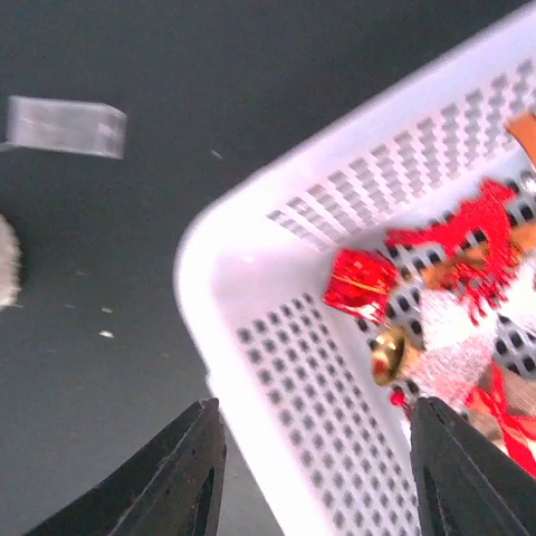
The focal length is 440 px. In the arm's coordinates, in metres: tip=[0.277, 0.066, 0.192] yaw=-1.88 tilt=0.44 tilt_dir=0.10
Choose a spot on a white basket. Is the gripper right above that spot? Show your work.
White basket: at (321, 436)
Going straight down, the gripper lands at: (365, 317)
Error right in the picture ~ -0.018 m
Error up in the picture ~ -0.052 m
Picture right, in the arm's axes = (cos(yaw), sin(yaw)) = (cos(-1.88), sin(-1.88)) = (-0.304, -0.953)
Picture up, in the arm's axes = (-sin(yaw), cos(yaw)) = (0.953, -0.304)
Move = error right * picture right + error up * picture up = -0.018 * (-0.304, -0.953) + (-0.052) * (0.953, -0.304) = (-0.044, 0.033) m
New position = tip + move = (0.277, 0.066) + (-0.044, 0.033) = (0.233, 0.099) m
Length of the move = sqrt((-0.044)**2 + 0.033**2) = 0.055 m
Lined up (within 0.02 m)? 0.055 >= 0.02, so no
